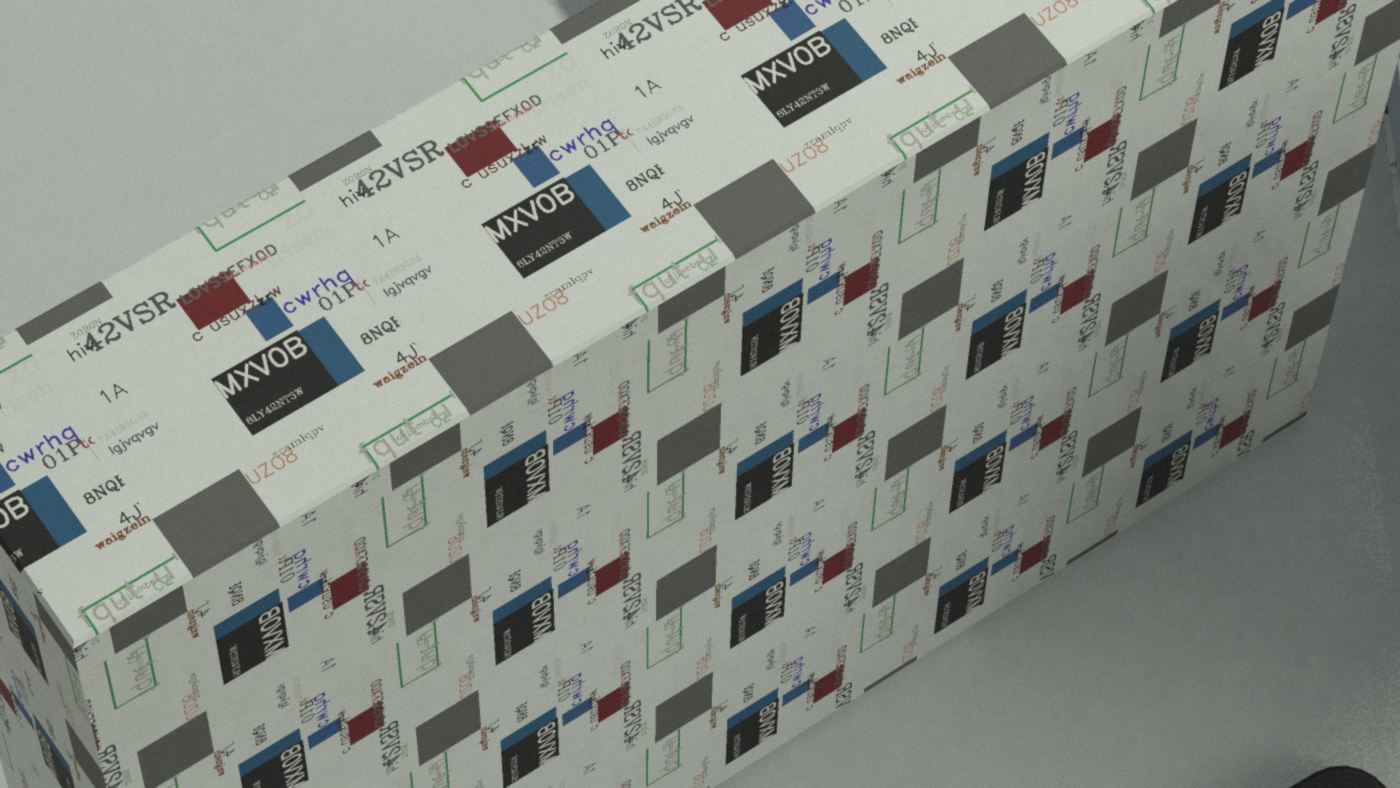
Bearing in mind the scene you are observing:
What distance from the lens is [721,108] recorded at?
2.554 ft

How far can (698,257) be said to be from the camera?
0.763 meters

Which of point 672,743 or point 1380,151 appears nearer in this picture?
point 672,743

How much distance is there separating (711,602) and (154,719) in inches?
5.63

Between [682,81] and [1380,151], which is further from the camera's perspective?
[1380,151]

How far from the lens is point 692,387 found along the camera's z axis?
0.792 metres

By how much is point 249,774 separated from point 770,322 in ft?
0.401

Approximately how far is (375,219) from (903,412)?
5.26 inches

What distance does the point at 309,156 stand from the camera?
102.3cm

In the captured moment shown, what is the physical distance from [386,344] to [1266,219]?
0.708 ft

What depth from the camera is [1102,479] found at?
0.946 metres

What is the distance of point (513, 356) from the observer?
2.471 ft

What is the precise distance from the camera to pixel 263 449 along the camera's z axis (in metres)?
0.744

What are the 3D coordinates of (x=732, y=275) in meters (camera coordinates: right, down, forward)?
(0.005, -0.020, 0.768)

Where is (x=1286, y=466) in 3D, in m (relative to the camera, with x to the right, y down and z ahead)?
(0.127, 0.016, 0.986)

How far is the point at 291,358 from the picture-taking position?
2.469 ft

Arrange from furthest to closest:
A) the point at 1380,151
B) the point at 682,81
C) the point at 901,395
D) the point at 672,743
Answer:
the point at 1380,151
the point at 672,743
the point at 901,395
the point at 682,81

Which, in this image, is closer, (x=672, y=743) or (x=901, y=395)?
(x=901, y=395)

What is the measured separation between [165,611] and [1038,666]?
276 mm

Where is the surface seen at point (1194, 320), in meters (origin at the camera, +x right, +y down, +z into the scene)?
(0.099, -0.015, 0.910)

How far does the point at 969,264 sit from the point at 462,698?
0.122 metres

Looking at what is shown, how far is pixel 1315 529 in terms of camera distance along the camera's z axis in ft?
3.209

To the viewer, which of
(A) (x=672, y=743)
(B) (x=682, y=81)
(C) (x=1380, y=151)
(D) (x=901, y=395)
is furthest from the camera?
(C) (x=1380, y=151)
